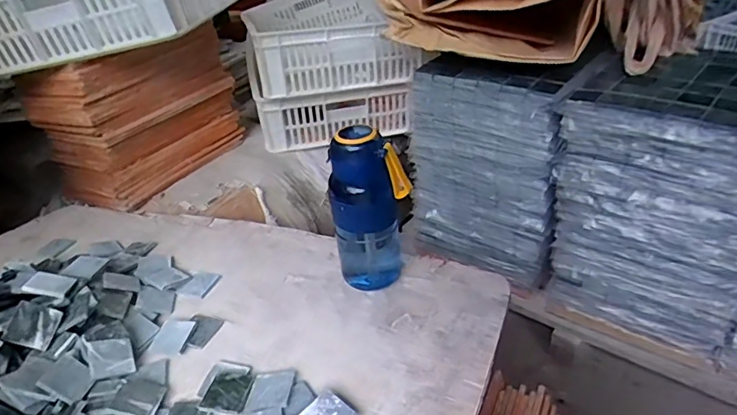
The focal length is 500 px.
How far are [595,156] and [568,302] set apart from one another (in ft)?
1.218

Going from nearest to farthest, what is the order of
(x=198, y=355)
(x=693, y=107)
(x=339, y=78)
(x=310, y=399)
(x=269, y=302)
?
(x=310, y=399), (x=198, y=355), (x=269, y=302), (x=693, y=107), (x=339, y=78)

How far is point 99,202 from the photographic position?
0.984m

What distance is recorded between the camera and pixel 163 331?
0.648 meters

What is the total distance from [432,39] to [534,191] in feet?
1.230

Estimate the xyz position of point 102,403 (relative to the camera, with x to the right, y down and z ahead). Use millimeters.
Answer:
(-292, 215, 545)

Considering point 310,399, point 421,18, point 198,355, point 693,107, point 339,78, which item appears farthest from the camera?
point 339,78

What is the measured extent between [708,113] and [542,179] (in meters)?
0.315

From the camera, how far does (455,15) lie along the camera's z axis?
97.5cm

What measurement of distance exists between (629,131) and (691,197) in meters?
0.143

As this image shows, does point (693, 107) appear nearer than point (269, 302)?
No

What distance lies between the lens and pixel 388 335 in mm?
614

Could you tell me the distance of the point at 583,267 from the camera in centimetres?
103.8

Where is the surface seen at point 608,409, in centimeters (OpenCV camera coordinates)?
(48.4, 40.8, 100.2)

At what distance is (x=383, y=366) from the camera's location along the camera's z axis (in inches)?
22.59

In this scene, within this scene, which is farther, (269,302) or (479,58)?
(479,58)

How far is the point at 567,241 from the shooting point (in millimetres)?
1029

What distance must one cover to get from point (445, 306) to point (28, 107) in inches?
34.14

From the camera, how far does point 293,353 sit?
23.76 inches

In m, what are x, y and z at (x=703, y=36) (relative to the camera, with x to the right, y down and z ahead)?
(1.055, -0.540, 1.563)

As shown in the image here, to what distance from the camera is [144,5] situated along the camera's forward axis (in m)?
0.751

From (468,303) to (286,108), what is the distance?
0.630 metres

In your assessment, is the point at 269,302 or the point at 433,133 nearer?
the point at 269,302
